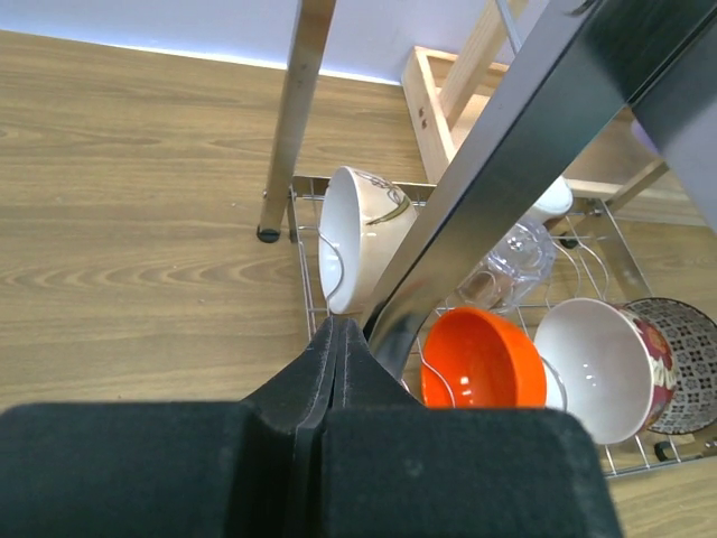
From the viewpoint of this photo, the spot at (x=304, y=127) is 32.1 centimetres away.
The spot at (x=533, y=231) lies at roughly 35.0 centimetres from the camera.
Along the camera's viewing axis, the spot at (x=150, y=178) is 44.0 centimetres out.
